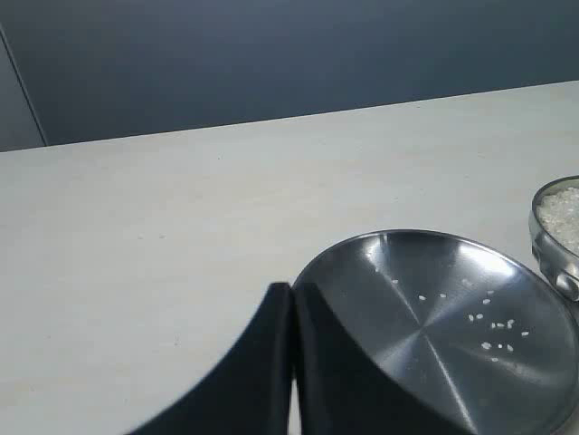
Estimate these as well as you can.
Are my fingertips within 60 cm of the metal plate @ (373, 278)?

yes

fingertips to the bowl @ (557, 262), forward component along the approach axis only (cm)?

Close to 17.6 cm.

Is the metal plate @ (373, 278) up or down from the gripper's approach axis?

The gripper should go down.

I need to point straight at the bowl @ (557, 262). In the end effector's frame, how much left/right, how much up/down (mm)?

It's 185 mm to the right and 80 mm down in the gripper's frame.

